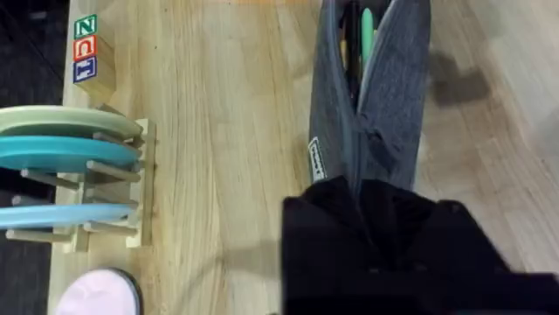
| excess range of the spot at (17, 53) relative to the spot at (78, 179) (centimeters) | 137.9 |
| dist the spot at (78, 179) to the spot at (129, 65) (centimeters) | 14.4 |
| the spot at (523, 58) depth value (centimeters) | 27.9 |
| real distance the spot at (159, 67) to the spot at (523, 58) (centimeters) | 36.0 |
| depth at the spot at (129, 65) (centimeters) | 37.1 |
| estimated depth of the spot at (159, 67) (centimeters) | 36.1 |
